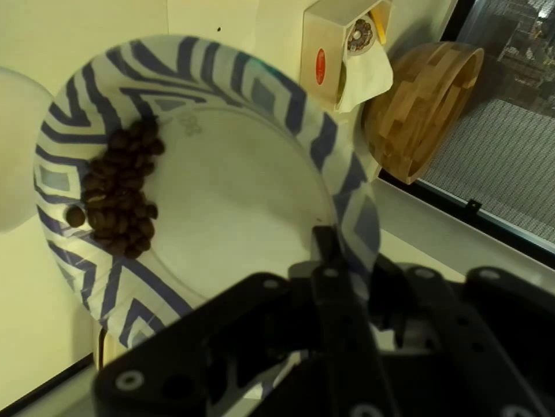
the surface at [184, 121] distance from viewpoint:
178 millimetres
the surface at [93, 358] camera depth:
568 millimetres
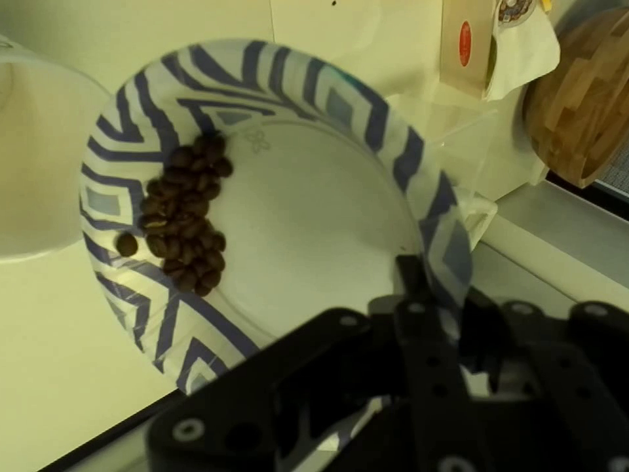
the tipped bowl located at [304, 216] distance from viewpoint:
189 millimetres
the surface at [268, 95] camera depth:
140 millimetres
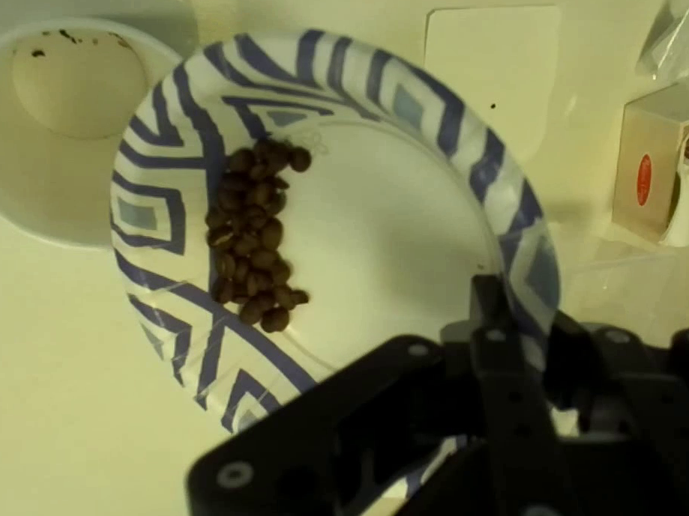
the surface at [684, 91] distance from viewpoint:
471 millimetres
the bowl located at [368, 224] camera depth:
190 millimetres
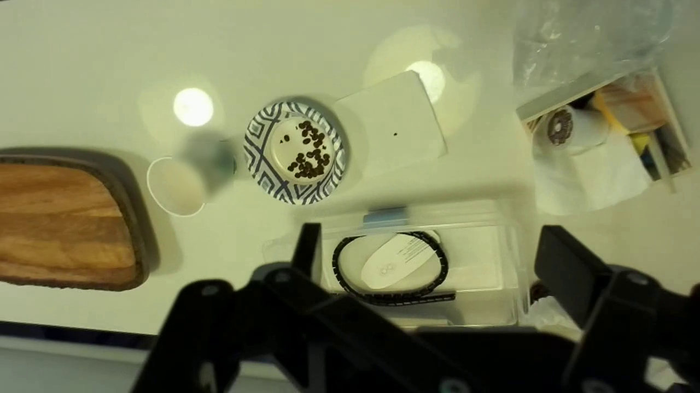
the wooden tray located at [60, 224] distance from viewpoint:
732 millimetres
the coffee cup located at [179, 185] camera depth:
588 millimetres
